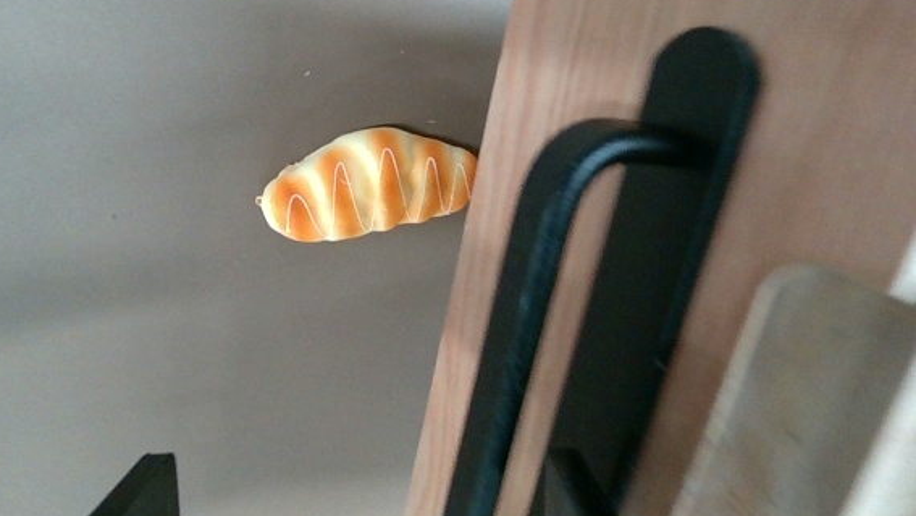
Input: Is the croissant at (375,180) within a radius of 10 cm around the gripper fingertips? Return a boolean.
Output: false
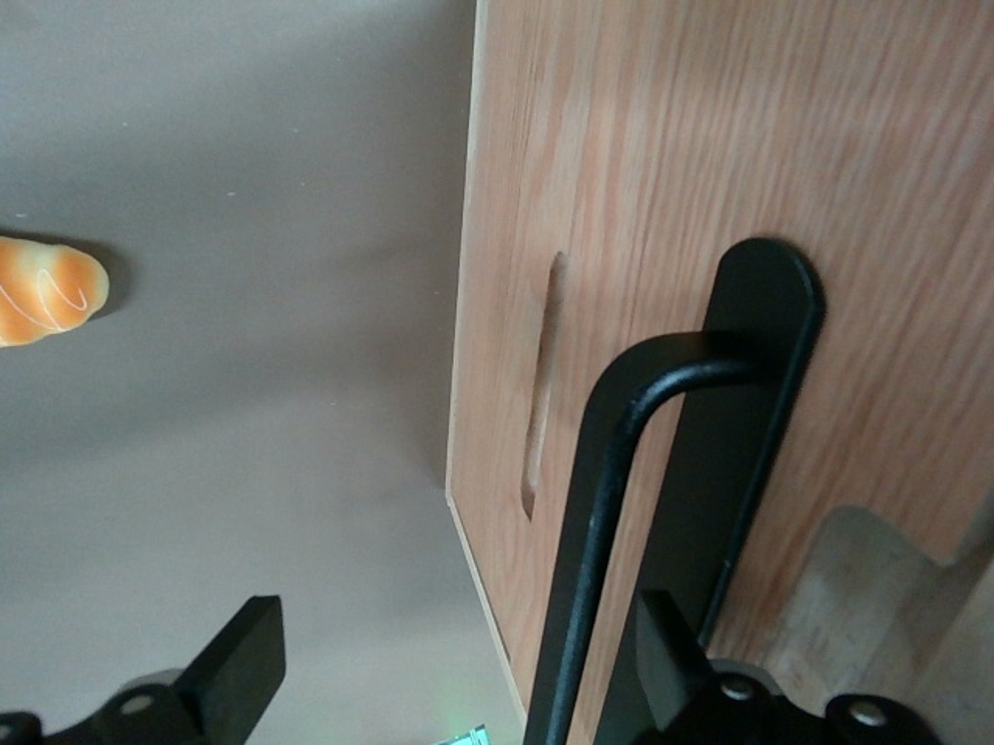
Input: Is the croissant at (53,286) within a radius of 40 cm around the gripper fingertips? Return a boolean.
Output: true
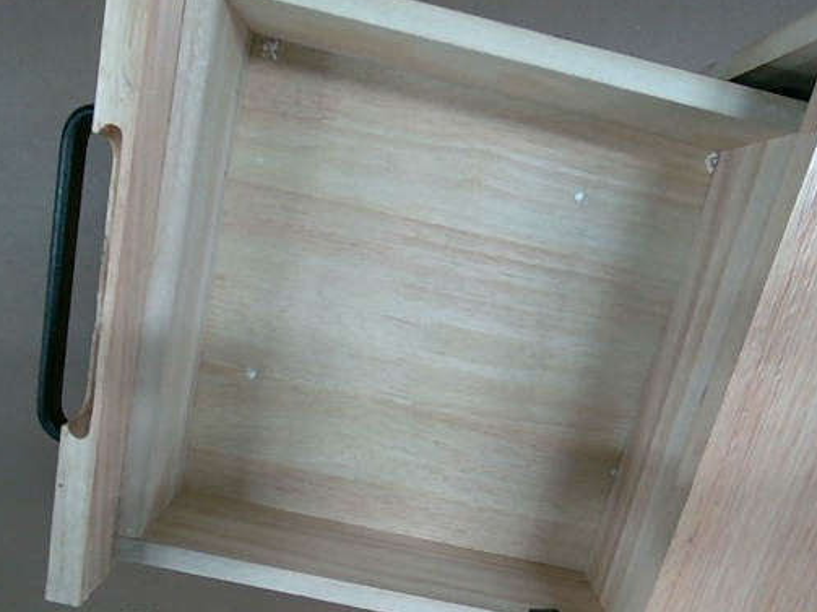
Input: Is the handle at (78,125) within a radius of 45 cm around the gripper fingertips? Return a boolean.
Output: true
